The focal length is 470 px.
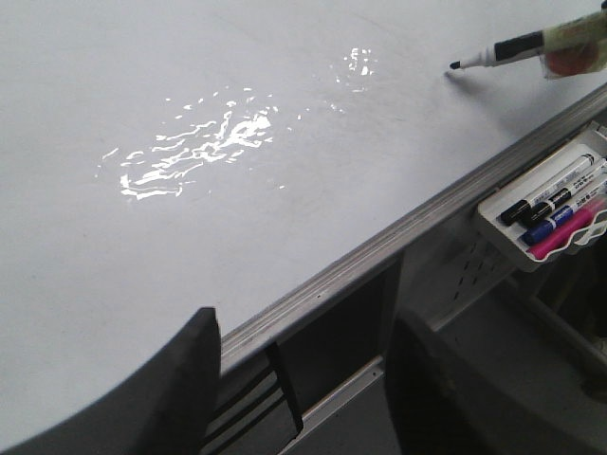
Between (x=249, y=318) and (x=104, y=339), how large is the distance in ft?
0.264

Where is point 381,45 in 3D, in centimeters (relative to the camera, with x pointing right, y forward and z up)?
(5.0, 30.6, 10.7)

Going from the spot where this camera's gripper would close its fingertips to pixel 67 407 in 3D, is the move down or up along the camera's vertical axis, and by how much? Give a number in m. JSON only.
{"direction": "down", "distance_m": 0.070}

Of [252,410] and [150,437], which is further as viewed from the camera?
[252,410]

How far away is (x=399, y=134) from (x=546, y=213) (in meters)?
0.272

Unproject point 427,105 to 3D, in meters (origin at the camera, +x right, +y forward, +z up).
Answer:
(0.085, 0.326, 0.072)

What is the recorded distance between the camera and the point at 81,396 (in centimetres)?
24.7

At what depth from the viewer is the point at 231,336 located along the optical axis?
10.99 inches

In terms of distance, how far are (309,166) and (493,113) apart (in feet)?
0.511

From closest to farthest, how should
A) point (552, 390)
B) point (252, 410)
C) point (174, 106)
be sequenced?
1. point (174, 106)
2. point (252, 410)
3. point (552, 390)

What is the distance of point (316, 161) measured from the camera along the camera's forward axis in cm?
29.5

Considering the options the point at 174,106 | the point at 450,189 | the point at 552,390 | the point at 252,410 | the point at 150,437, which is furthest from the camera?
the point at 552,390

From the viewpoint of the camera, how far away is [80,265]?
9.42 inches

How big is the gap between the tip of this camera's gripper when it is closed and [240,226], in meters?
0.166

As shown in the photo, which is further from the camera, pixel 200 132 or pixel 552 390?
pixel 552 390

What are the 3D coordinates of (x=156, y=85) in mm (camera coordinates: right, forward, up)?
(-78, 248, 65)

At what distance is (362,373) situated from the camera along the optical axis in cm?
65.8

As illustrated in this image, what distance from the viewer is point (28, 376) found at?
0.773 feet

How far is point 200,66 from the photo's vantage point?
258 millimetres

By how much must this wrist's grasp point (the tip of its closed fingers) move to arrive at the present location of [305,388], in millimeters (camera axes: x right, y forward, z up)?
(2, 444, -181)

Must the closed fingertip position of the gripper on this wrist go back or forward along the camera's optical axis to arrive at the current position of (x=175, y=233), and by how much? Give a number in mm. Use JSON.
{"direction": "forward", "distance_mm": 143}

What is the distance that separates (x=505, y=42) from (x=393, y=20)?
0.236 ft

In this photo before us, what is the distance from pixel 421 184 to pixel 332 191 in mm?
71

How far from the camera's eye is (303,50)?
28.3 cm

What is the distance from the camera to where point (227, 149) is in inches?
10.59

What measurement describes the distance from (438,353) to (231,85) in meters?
0.212
